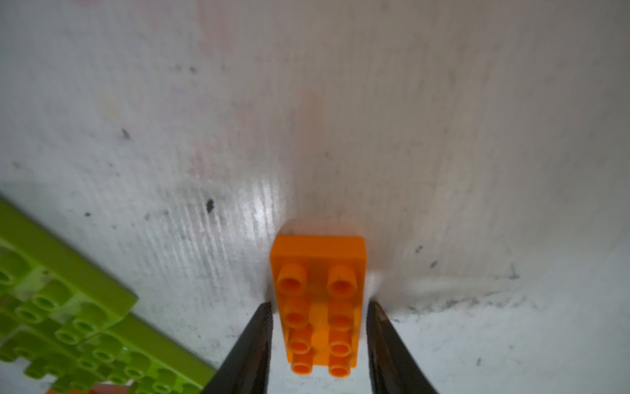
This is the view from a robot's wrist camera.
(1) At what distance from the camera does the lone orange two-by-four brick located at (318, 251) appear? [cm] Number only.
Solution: 7.3
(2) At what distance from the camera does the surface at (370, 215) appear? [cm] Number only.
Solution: 7.8
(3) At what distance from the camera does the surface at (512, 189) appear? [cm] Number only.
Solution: 7.1
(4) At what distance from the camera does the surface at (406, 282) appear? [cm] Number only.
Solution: 9.2
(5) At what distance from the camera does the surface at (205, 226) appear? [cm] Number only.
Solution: 8.3
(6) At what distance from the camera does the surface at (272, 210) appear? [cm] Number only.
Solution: 7.9
